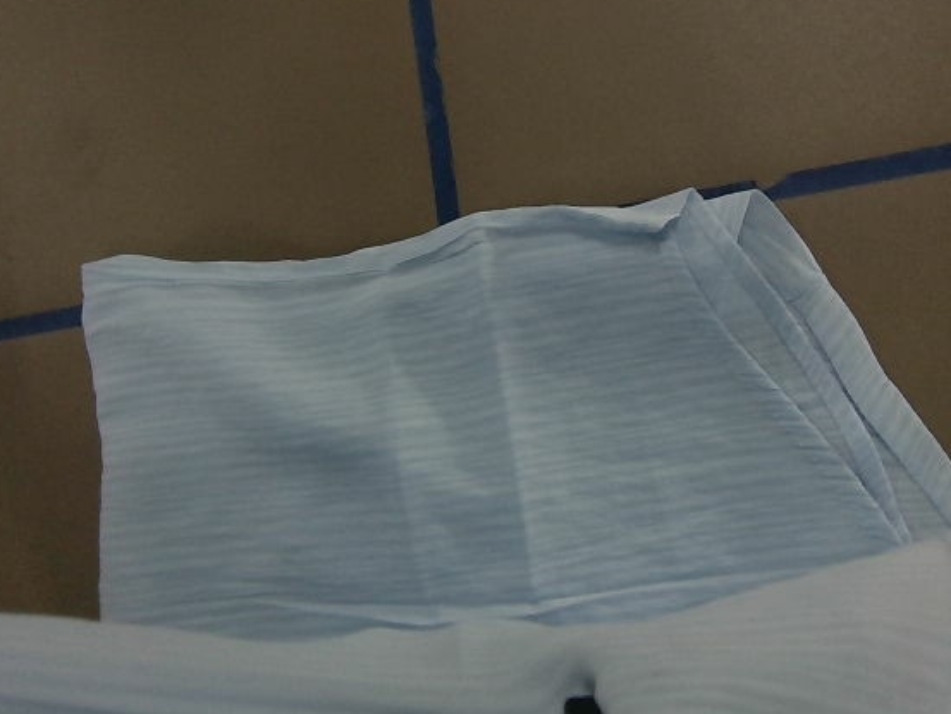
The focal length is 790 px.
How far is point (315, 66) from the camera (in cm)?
36.0
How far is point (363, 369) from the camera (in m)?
0.329
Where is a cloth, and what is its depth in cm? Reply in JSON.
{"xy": [547, 413], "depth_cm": 31.1}
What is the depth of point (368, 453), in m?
0.322
